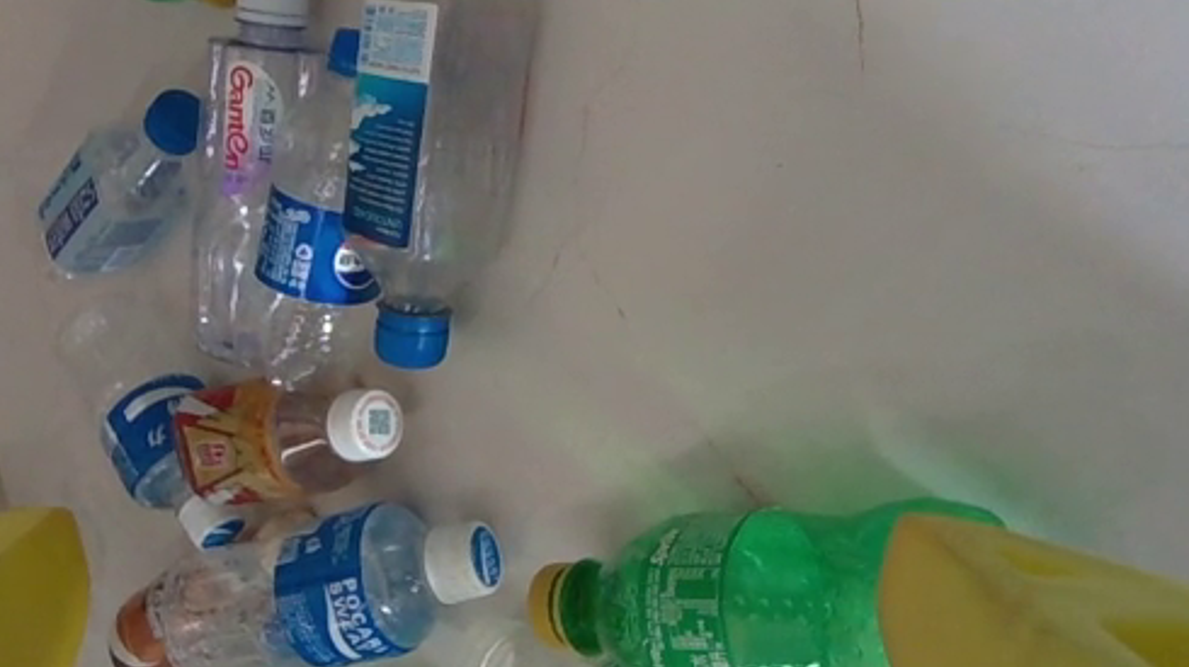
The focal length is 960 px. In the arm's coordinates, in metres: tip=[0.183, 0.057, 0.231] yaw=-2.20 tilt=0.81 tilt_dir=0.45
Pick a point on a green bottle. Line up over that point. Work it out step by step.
Green bottle: pixel (767, 617)
Spot straight below the gripper: (1044, 271)
Gap right in the image ≈ -0.050 m
Gap up in the image ≈ -0.097 m
Image right, in the arm's axes = (cos(yaw), sin(yaw)) = (cos(-2.20), sin(-2.20)) = (-0.589, -0.808)
Image up, in the arm's axes = (-sin(yaw), cos(yaw)) = (0.808, -0.589)
Move = gap right × image right + gap up × image up = -0.050 × (-0.589, -0.808) + (-0.097) × (0.808, -0.589) = (-0.049, 0.098) m
New position = tip + move = (0.183, 0.057) + (-0.049, 0.098) = (0.134, 0.155) m
Distance to move = √((-0.049)² + 0.098²) = 0.110 m
Lined up before the move (within 0.02 m)? 0.110 ≥ 0.02, so no
